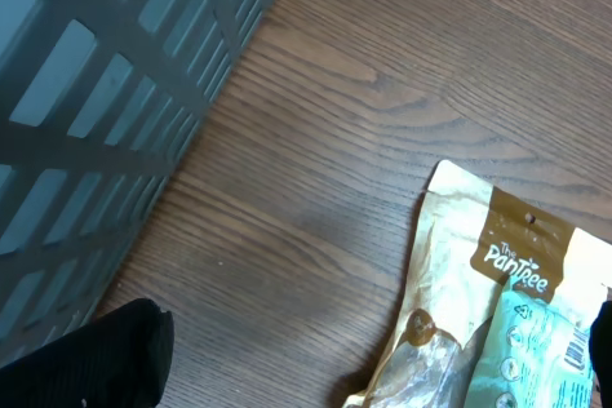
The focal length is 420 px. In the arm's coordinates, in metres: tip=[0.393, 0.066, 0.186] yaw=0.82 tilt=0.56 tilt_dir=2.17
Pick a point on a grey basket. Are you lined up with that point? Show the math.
Grey basket: at (102, 27)
Spot straight below the gripper: (327, 250)
Error right in the image ≈ -0.069 m
Error up in the image ≈ 0.074 m
Image right, in the arm's axes = (cos(yaw), sin(yaw)) = (cos(0.82), sin(0.82)) = (0.682, 0.731)
Image up, in the arm's axes = (-sin(yaw), cos(yaw)) = (-0.731, 0.682)
Move = error right * image right + error up * image up = -0.069 * (0.682, 0.731) + 0.074 * (-0.731, 0.682) = (-0.101, 0.000) m
New position = tip + move = (0.393, 0.066) + (-0.101, 0.000) = (0.292, 0.066) m
Length of the move = sqrt((-0.101)^2 + 0.000^2) = 0.101 m
Lined up (within 0.02 m)? 0.101 >= 0.02, so no
